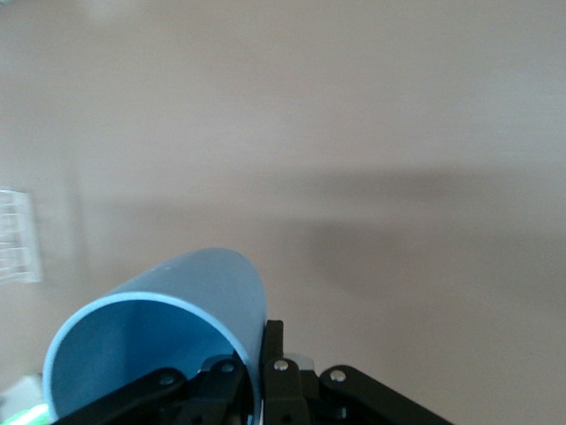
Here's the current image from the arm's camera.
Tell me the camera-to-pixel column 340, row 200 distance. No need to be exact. ~39 cm.
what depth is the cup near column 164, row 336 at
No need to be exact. ~18 cm.
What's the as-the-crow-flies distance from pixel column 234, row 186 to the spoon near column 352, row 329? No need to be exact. I'd need a view that shows the spoon, and this one doesn't.
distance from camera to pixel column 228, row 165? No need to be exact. ~48 cm.
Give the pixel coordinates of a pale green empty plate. I can't see the pale green empty plate here.
